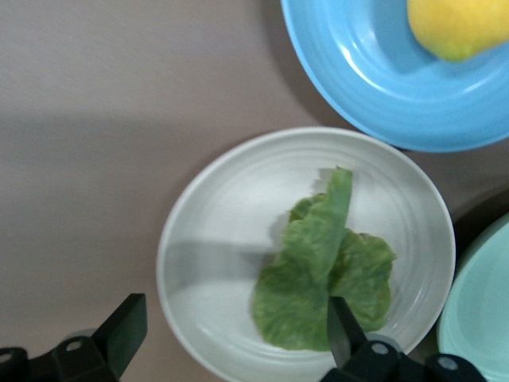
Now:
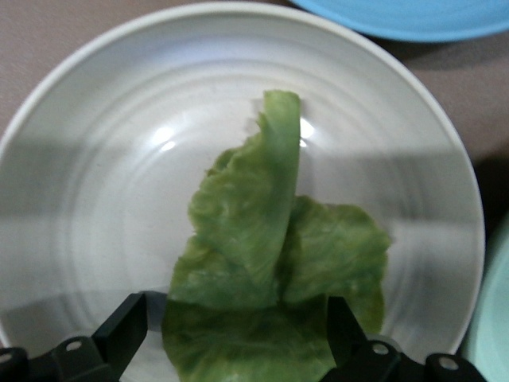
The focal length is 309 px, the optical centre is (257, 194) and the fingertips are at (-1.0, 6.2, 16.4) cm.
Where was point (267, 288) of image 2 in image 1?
[322, 285]
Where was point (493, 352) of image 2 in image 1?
[455, 324]
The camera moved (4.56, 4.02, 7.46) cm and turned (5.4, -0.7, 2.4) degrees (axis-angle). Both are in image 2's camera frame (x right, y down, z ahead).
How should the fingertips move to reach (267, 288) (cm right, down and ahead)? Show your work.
Match in image 1: (322, 285)
Lens distortion: small
Without the rotation = (322, 285) rotated by (-5.4, 0.7, -2.4) degrees = (333, 315)
Disparity in x = 333 - 267 = 66 px
Pixels from centre = 333 - 257 = 76 px
Depth = (focal length * move right - pixels from centre * move ahead) / disparity = (309 * 4.56 - 76 * 7.46) / 66 = (1409.04 - 566.96) / 66 = 842.08 / 66 = 12.8 cm
Right of the camera = (x - centre x) * depth / focal length = (267 - 257) * 12.8 / 309 = 0.4 cm
Down from the camera = (y - centre y) * depth / focal length = (288 - 194) * 12.8 / 309 = 3.9 cm
From the fingertips = (right, down, depth) - fingertips = (0.4, 3.9, 12.8) - (-1.0, 6.2, 16.4) = (1.4, -2.3, -3.6) cm
Between the fingers? no
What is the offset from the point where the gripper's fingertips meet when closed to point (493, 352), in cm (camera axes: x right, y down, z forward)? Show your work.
Match in image 1: (455, 324)
Lens distortion: small, but the shift is too small to rely on once the turn is undone
Depth ~ 14.9 cm
Right of the camera = (x - centre x) * depth / focal length = (493 - 257) * 14.9 / 309 = 11.4 cm
Down from the camera = (y - centre y) * depth / focal length = (352 - 194) * 14.9 / 309 = 7.6 cm
From the fingertips = (right, down, depth) - fingertips = (11.4, 7.6, 14.9) - (-1.0, 6.2, 16.4) = (12.4, 1.4, -1.5) cm
Between the fingers? no
